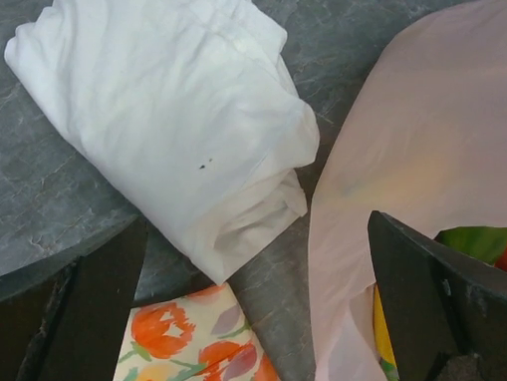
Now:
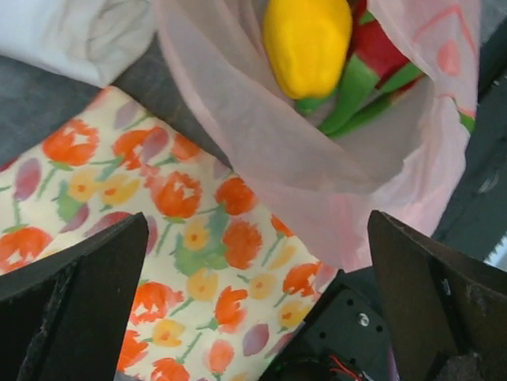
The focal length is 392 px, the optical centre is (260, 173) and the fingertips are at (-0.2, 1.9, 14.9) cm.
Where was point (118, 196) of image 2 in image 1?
out of view
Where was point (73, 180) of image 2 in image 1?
[145, 371]
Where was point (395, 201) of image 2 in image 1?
out of view
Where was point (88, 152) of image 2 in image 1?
[174, 347]
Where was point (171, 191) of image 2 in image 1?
out of view
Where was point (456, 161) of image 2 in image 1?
out of view
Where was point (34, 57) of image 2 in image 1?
[174, 235]
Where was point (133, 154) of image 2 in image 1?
[217, 367]
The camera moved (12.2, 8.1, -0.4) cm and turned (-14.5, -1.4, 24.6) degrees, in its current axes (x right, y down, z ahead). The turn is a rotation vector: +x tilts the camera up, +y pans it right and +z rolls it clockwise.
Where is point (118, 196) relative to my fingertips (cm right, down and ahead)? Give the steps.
Match in image 1: out of view, so can't triangulate
Estimated depth ≈ 30.9 cm
Right of the camera = (x − centre x) × depth / focal length = (118 − 260) × 30.9 / 392 = -11.2 cm
Down from the camera = (y − centre y) × depth / focal length = (196 − 173) × 30.9 / 392 = 1.8 cm
From the fingertips = (right, down, depth) − fingertips = (-11.2, 1.8, 30.9) − (-0.2, 1.9, 14.9) = (-11.0, -0.1, 16.0) cm
Between the fingers? no
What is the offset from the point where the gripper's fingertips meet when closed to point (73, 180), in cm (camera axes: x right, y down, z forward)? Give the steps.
Match in image 1: (145, 371)
Lens distortion: small
Corrected for the turn = (145, 371) rotated by (14.5, 1.4, -24.6) degrees = (229, 284)
Disparity in x = 229 − 73 = 156 px
Pixels from centre = 229 − 260 = -31 px
Depth = (focal length × move right − pixels from centre × move ahead) / disparity = (392 × 12.2 − (-31) × (-0.4)) / 156 = (4782.4 − 12.4) / 156 = 4770 / 156 = 30.6 cm
Right of the camera ≈ -14.8 cm
Down from the camera ≈ 0.5 cm
From the fingertips = (right, down, depth) − fingertips = (-14.8, 0.5, 30.6) − (-0.2, 1.9, 14.9) = (-14.6, -1.4, 15.7) cm
Between the fingers? no
